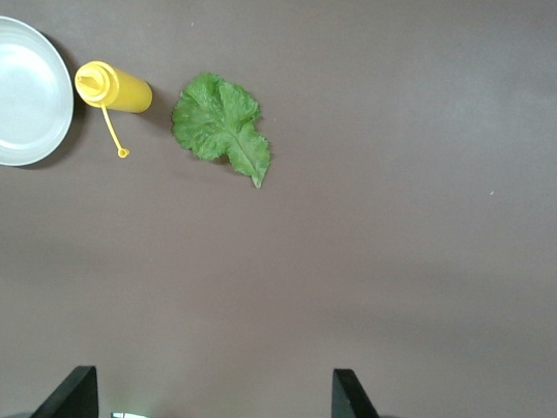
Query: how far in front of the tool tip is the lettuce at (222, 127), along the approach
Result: 41.6 centimeters.
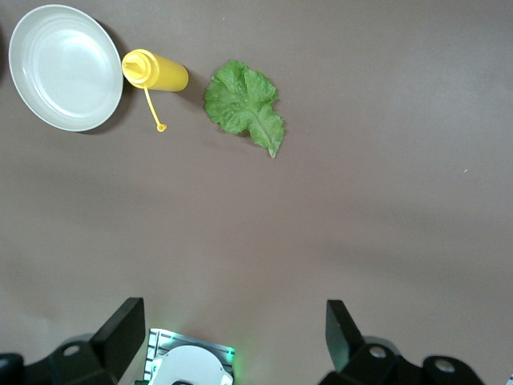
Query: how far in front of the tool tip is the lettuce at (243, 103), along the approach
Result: 38.1 centimeters.
